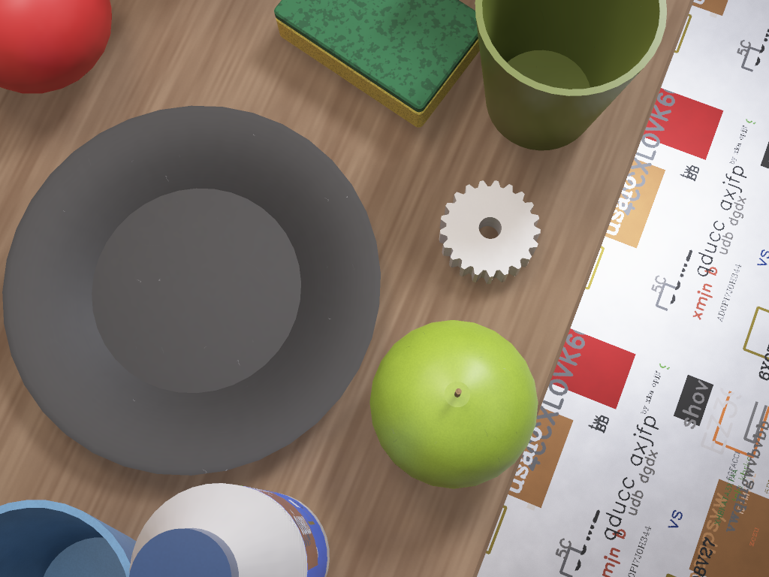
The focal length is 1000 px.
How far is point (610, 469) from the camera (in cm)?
121.3
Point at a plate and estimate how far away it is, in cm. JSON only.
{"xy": [191, 290], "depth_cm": 49.4}
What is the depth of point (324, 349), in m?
0.48
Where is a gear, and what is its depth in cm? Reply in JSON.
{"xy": [496, 215], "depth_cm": 48.7}
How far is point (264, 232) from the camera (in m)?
0.50
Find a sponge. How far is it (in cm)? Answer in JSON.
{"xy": [387, 46], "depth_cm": 49.6}
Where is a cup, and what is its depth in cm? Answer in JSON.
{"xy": [562, 61], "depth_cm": 51.7}
